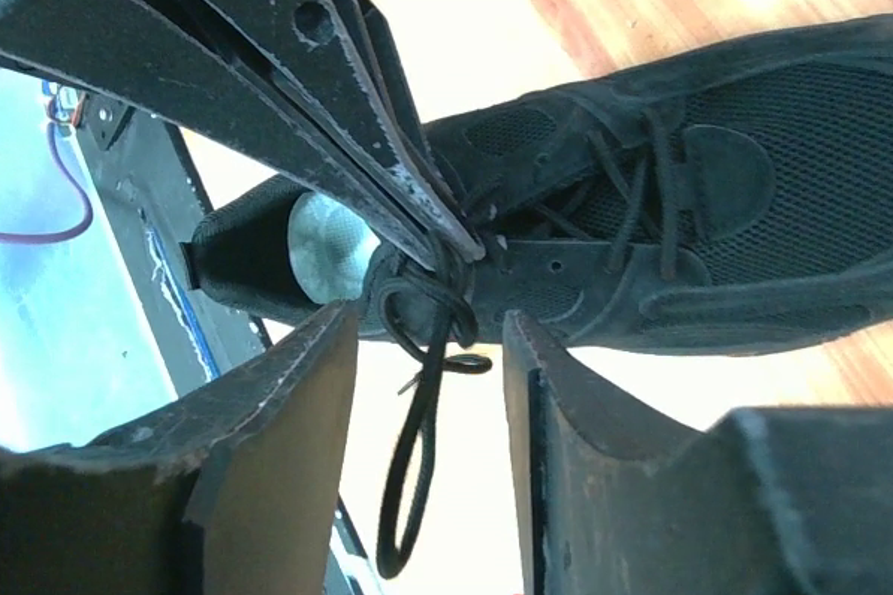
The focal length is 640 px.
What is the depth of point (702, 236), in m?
0.171
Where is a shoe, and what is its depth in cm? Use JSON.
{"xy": [738, 199], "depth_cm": 16.4}
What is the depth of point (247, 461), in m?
0.076
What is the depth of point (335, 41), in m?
0.131
